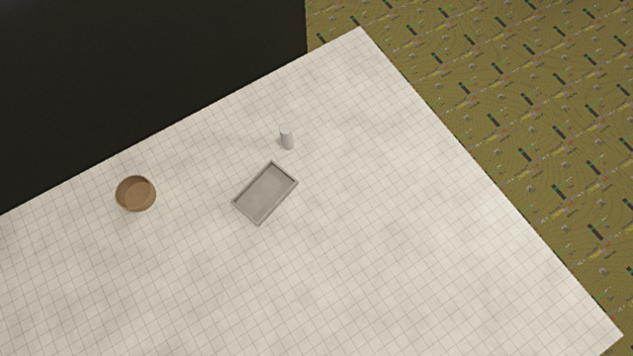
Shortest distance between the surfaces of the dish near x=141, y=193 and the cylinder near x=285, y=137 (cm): 25.9
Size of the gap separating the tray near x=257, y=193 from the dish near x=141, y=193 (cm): 14.7
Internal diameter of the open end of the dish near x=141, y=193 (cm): 6.5
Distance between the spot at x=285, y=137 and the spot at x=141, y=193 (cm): 30.1
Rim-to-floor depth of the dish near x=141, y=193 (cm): 2.7
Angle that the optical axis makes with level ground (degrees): 69
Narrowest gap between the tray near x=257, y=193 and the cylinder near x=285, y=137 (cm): 3.7
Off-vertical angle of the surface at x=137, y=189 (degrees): 89
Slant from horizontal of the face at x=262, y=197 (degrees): 0
